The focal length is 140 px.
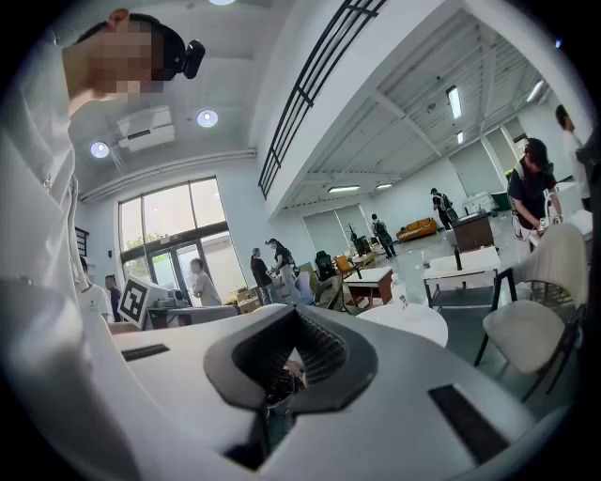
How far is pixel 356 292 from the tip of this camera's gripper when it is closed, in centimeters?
229.5

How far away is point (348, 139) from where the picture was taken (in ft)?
7.145

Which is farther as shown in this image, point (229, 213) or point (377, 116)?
point (229, 213)

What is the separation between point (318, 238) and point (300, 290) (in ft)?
9.993

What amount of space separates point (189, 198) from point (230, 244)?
6.901 ft

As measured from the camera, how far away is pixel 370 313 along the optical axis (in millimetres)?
704

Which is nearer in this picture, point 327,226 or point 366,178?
point 366,178

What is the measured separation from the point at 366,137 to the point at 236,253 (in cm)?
429.1

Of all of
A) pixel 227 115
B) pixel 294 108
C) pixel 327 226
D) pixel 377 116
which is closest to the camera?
pixel 377 116

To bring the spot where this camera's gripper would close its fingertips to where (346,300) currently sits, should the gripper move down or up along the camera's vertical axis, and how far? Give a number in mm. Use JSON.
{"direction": "down", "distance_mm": 1227}

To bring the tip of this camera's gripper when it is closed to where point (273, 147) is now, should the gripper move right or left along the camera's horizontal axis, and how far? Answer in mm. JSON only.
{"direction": "left", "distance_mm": 582}

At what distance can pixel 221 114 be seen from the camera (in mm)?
2904

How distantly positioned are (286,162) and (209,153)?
3105 mm

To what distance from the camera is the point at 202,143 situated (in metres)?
3.614

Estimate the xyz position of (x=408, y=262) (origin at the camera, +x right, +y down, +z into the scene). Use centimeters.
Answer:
(310.3, 72.4, 338.4)

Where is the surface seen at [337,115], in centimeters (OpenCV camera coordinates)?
(45.6, -139.7, 130.2)

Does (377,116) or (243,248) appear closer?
(377,116)

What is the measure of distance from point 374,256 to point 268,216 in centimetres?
399.3

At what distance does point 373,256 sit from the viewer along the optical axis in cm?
475.9

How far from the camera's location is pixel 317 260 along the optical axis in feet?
15.136

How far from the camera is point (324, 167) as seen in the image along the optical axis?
9.690ft

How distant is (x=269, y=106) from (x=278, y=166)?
1.788 metres

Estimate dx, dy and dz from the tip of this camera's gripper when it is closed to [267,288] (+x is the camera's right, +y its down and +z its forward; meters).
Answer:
(-0.689, 1.128, 2.973)

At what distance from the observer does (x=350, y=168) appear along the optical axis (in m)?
3.378

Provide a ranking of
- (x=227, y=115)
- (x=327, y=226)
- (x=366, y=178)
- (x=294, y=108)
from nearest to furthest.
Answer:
(x=294, y=108) < (x=227, y=115) < (x=366, y=178) < (x=327, y=226)

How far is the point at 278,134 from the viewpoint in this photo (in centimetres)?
279.8

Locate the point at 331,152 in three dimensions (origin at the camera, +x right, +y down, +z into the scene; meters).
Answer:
(0.657, -1.623, 2.463)
